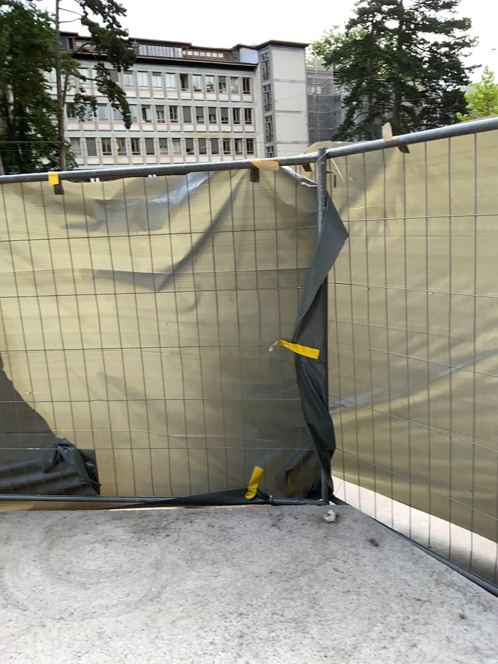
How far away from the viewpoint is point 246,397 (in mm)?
3012

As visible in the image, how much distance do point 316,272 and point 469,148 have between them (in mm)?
865

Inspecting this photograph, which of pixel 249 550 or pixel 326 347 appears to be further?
pixel 326 347

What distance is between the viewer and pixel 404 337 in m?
2.83

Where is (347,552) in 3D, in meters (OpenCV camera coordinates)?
(0.42, 0.95, 2.37)

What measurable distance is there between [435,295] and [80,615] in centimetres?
205

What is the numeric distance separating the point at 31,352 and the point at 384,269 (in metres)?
2.05

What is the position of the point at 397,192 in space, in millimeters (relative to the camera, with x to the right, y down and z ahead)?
(669, -629, 2518)

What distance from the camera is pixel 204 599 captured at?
216 centimetres

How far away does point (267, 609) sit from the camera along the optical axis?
2074mm

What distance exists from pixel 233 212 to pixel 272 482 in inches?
58.3

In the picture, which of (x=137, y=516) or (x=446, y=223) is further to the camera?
(x=137, y=516)

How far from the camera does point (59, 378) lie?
3.25 m

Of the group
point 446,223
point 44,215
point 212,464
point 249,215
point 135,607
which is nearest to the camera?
point 135,607

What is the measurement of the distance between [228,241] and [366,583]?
163 cm

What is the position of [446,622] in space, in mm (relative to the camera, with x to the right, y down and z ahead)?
(684, 1020, 1928)

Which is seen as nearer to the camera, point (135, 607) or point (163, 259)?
point (135, 607)

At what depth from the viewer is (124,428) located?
3254mm

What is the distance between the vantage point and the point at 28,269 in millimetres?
3023

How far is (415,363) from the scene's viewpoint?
9.22 feet

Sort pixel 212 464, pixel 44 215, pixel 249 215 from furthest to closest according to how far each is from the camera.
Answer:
pixel 212 464, pixel 44 215, pixel 249 215

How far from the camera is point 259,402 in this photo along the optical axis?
3.00 m

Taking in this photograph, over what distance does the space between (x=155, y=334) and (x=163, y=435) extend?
0.61 metres
